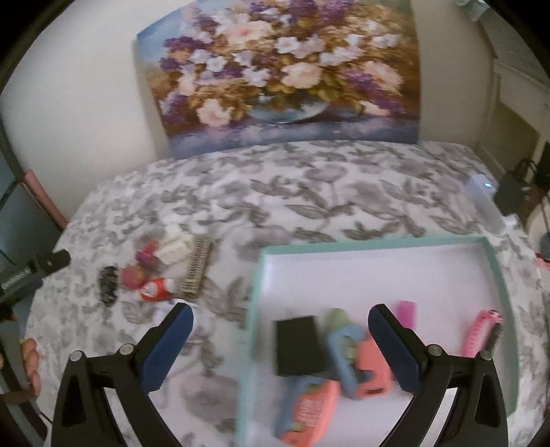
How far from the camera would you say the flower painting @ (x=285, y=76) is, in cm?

31 cm.

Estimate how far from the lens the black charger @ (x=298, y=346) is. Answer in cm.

16 cm.

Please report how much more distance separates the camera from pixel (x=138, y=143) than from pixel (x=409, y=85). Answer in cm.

25 cm.

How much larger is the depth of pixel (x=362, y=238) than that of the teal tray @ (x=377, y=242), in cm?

4 cm.

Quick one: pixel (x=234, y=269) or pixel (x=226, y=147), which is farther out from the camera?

Pixel (x=226, y=147).

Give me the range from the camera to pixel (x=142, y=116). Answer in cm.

44 cm.

